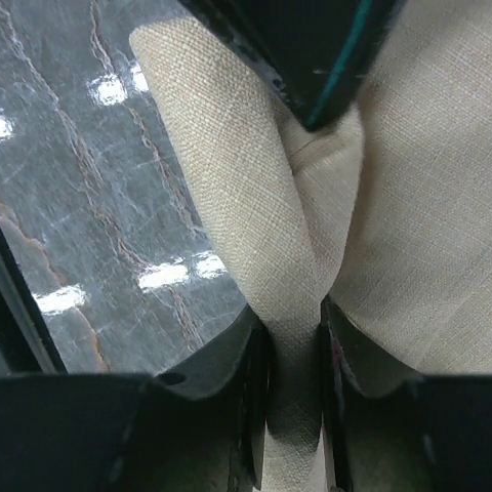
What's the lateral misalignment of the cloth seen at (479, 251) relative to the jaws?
right 6.6 centimetres
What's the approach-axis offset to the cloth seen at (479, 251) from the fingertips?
0.9 centimetres
